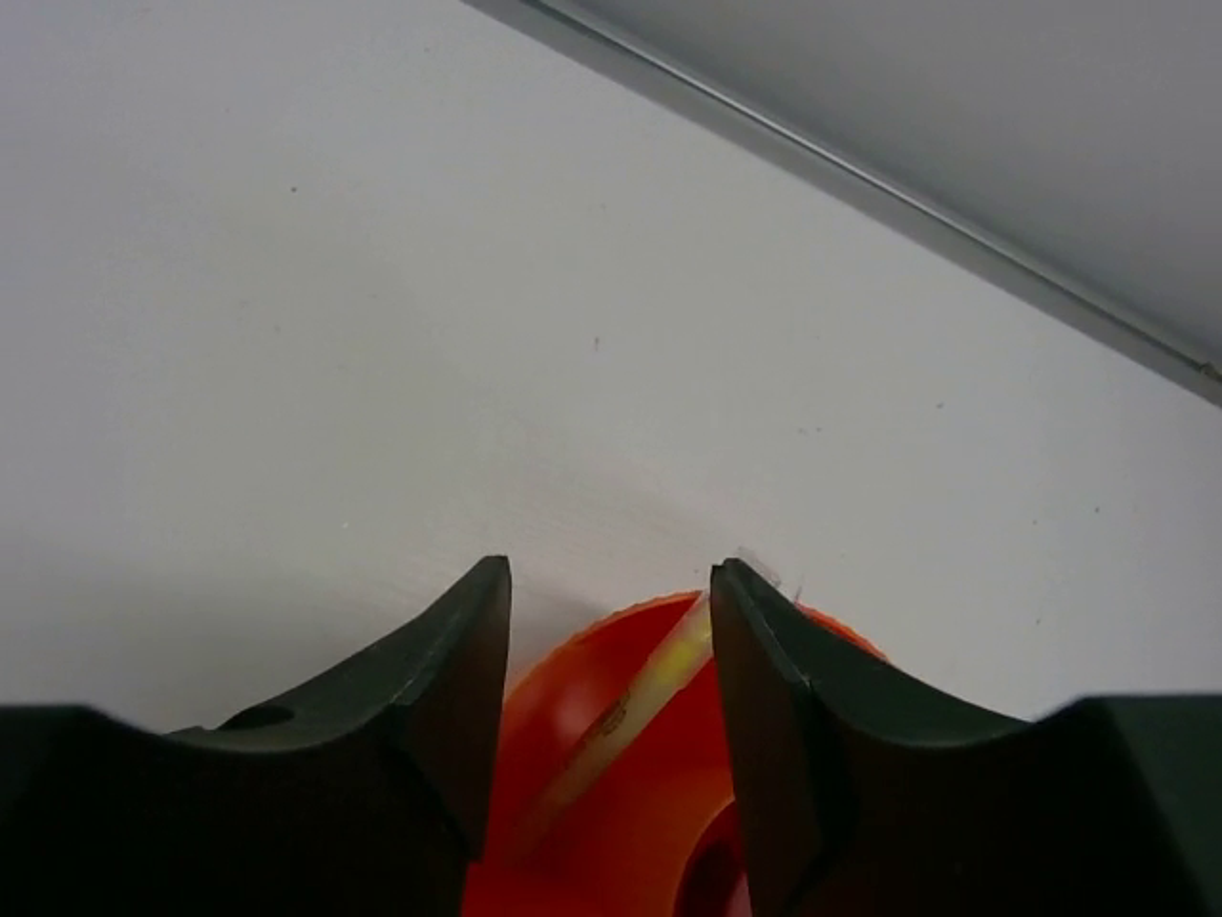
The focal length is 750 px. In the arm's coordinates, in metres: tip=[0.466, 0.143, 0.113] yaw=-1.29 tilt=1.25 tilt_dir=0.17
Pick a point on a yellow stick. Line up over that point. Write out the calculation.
Yellow stick: at (640, 702)
Where the gripper would land: (501, 658)
Offset right in the image ~ 0.017 m
Offset up in the image ~ -0.021 m
Image right, in the arm's axes = (cos(yaw), sin(yaw)) = (cos(-1.29), sin(-1.29)) = (0.277, -0.961)
Image up, in the arm's axes = (-sin(yaw), cos(yaw)) = (0.961, 0.277)
Move = offset right * image right + offset up * image up = 0.017 * (0.277, -0.961) + (-0.021) * (0.961, 0.277) = (-0.015, -0.022) m
New position = tip + move = (0.466, 0.143) + (-0.015, -0.022) = (0.451, 0.121) m
Length of the move = sqrt((-0.015)**2 + (-0.022)**2) = 0.027 m
Already lined up (within 0.02 m)? 0.027 >= 0.02, so no
